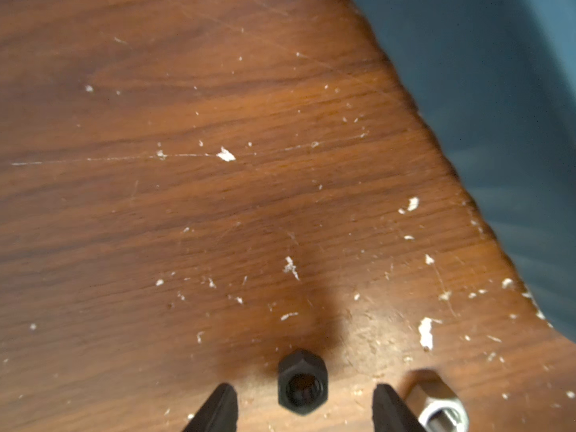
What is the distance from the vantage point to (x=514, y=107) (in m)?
0.06

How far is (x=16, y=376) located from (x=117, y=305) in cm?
4.7

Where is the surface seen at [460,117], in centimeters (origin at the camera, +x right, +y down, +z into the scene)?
(5.5, -2.9, 8.4)

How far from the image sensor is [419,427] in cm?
6.6

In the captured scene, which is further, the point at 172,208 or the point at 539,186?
the point at 172,208

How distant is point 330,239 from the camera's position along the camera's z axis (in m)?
0.11

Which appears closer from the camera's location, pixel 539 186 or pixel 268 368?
pixel 539 186

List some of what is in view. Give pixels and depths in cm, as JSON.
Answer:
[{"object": "silver nut", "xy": [441, 420], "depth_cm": 11.0}, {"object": "black nut", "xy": [302, 395], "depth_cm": 10.6}, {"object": "desktop", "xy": [126, 226], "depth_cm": 10.7}]

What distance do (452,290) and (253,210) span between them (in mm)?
94

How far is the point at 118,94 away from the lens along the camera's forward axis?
10.6 centimetres

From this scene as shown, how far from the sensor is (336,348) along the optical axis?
0.372 feet

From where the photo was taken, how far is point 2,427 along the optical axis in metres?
0.11

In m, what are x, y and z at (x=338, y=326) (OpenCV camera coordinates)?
(0.022, 0.046, 0.113)

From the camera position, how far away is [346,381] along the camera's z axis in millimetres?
114

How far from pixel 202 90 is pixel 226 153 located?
0.02 m

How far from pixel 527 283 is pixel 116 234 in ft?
0.55

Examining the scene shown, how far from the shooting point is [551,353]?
119 mm
